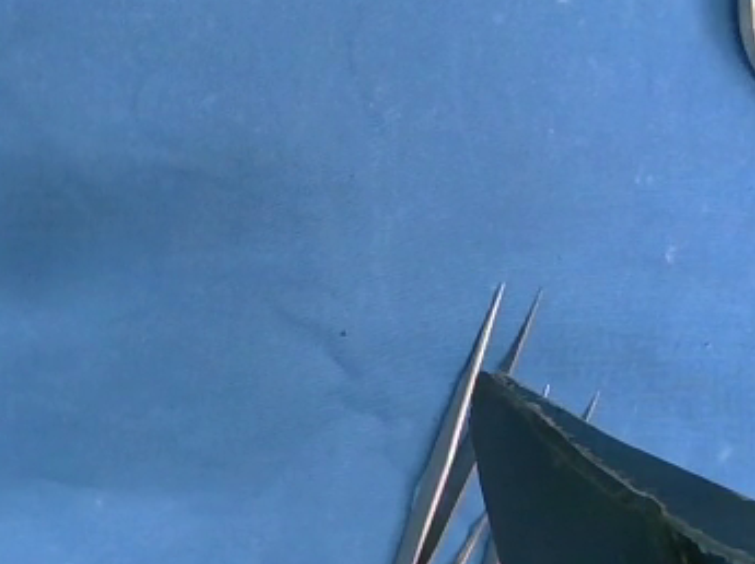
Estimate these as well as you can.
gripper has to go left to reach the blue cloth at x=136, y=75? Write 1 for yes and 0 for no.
1
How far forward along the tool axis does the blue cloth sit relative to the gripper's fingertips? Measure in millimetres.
around 84 mm
